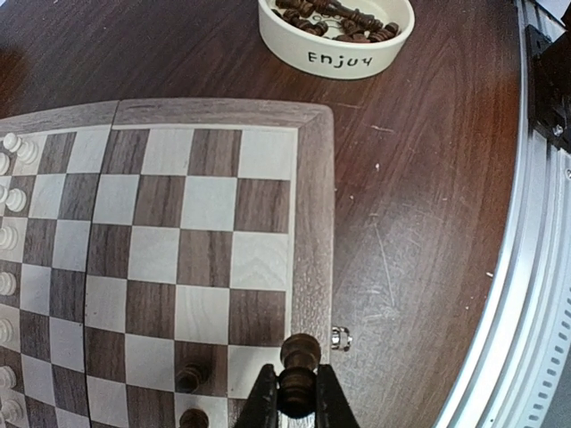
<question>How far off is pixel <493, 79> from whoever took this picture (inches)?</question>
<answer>9.2 in from the camera.</answer>
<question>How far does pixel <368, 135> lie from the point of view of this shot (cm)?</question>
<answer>Pixel <368, 135> sits about 20.5 cm away.</answer>
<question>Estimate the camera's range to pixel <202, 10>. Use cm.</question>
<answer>Roughly 22.0 cm.</answer>
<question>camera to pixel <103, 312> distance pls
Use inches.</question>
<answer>Somewhere near 5.6 in.</answer>
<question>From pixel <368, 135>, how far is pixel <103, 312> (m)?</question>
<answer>approx 0.207 m</answer>
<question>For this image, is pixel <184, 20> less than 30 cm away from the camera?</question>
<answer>yes</answer>
